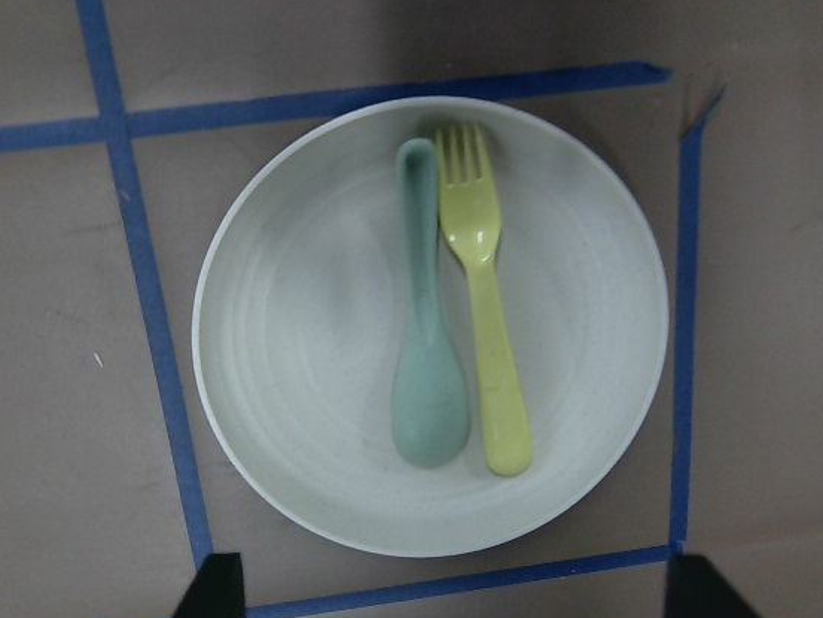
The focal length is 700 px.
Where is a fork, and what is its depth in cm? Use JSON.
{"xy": [469, 206], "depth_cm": 28.8}
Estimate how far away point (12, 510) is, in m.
0.328
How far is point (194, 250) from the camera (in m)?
0.299
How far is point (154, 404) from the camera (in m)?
0.319
